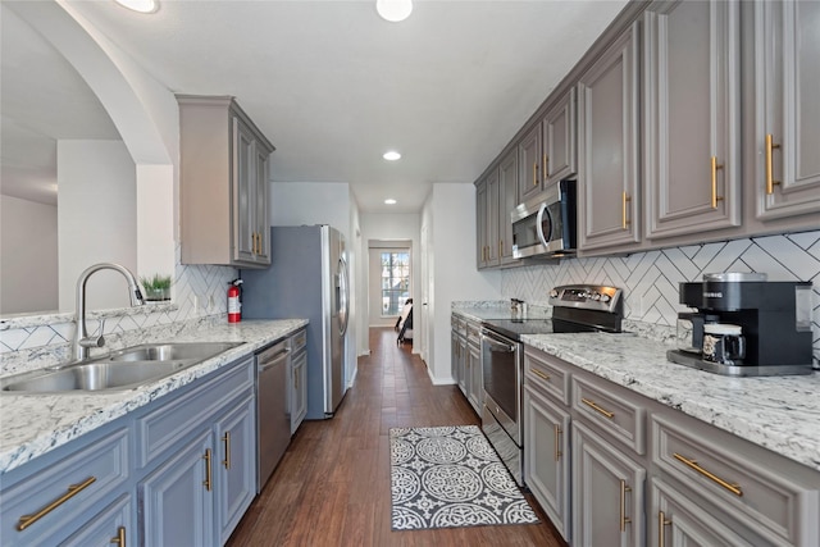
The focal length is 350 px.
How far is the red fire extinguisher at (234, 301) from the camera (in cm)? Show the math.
Edges: (235, 279), (234, 323)
Real size ≈ 36.1 cm
Size in the image = √((235 - 234)² + (323 - 279)²) = 44 px
Distance = focal length × real size / size in the image = 350 × 36.1 / 44 = 287.2 cm
